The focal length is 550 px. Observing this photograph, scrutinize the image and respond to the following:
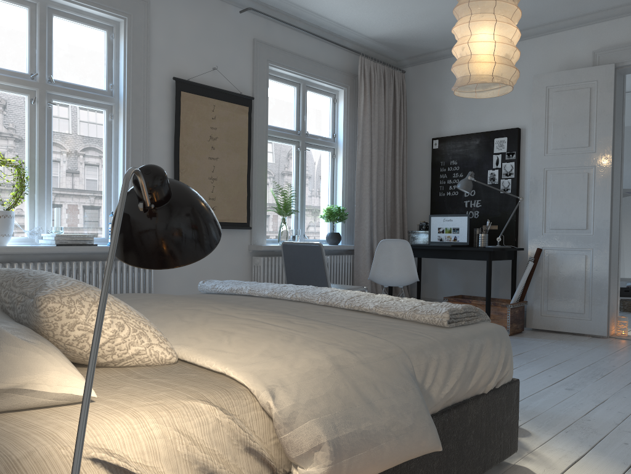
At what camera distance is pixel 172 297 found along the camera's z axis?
1.95 meters

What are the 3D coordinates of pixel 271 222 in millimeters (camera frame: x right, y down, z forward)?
(-412, -229, 5107)

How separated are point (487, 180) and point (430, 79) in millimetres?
1344

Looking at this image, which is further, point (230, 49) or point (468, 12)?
point (230, 49)

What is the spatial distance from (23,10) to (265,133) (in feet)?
6.61

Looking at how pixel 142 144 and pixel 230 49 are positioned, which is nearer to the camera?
pixel 142 144

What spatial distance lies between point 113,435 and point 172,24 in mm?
3869

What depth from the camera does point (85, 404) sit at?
490 mm

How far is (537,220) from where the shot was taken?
5005mm

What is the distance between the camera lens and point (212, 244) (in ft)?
2.51

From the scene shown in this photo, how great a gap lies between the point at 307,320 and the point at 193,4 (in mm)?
3468

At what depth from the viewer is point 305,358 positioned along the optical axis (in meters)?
1.33

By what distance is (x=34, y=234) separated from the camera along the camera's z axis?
342cm

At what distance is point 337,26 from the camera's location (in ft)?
16.9

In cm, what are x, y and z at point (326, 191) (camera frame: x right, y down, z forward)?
(11, -57, 565)

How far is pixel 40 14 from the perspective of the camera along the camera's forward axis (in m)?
3.53

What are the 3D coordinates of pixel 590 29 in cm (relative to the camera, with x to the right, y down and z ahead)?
(243, -193, 484)

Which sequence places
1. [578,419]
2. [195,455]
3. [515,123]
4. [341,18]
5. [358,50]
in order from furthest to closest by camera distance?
[358,50] → [515,123] → [341,18] → [578,419] → [195,455]

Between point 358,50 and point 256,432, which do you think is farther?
point 358,50

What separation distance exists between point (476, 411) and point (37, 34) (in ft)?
11.4

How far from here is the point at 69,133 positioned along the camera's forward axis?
12.2 ft

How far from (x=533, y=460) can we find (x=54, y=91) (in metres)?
3.49

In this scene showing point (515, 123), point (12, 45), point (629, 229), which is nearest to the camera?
point (12, 45)
